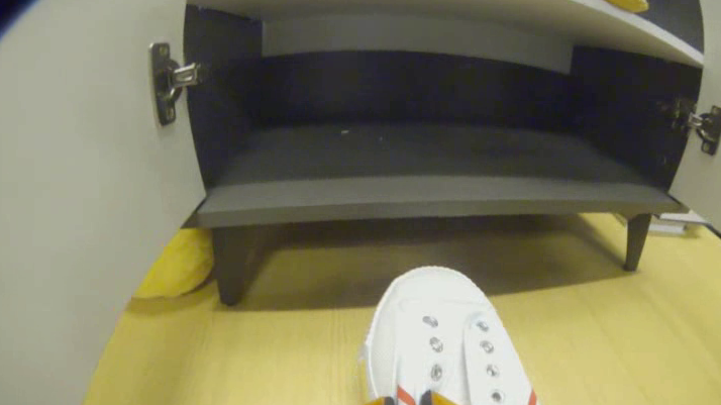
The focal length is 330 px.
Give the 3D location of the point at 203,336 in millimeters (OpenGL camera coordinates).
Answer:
(-146, -129, -243)

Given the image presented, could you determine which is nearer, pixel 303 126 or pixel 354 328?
pixel 354 328

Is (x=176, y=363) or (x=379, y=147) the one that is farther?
(x=379, y=147)

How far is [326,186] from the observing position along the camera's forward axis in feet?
0.777

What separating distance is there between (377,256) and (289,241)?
108 millimetres

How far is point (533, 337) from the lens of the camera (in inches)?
8.94

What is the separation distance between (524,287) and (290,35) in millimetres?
487

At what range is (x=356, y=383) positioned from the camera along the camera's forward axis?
203 mm

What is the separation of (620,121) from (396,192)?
1.226 ft

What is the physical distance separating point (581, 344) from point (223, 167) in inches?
15.06

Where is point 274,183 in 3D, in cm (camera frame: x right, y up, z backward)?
(-6.8, 1.8, -24.7)

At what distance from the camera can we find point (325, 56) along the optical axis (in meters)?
0.436

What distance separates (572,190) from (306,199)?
21.5 cm

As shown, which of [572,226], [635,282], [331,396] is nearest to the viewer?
[331,396]

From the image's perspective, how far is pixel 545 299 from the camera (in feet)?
0.880

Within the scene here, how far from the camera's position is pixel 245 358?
22.4 cm

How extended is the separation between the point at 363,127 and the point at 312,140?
0.089 metres

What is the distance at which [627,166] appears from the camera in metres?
0.314

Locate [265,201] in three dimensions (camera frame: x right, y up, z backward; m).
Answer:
(-0.066, 0.002, -0.217)

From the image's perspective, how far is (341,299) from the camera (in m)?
0.287

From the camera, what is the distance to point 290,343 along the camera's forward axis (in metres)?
0.240

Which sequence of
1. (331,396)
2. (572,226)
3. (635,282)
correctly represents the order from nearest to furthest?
(331,396) → (635,282) → (572,226)

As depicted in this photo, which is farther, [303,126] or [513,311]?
[303,126]
